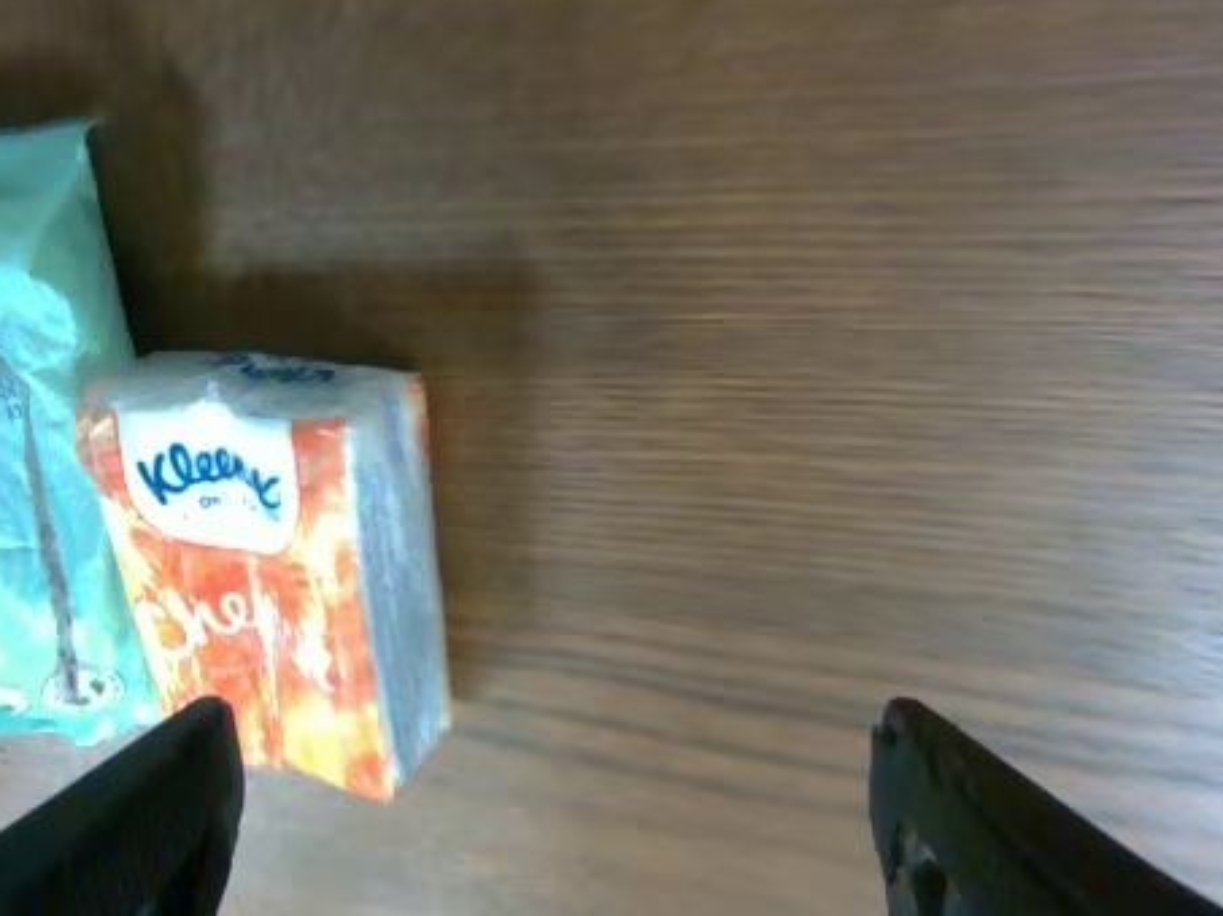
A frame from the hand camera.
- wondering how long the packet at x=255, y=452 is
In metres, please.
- Somewhere around 0.073 m.
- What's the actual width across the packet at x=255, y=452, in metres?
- 0.052 m or so.
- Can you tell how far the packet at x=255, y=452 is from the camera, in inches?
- 5.2 in or so.
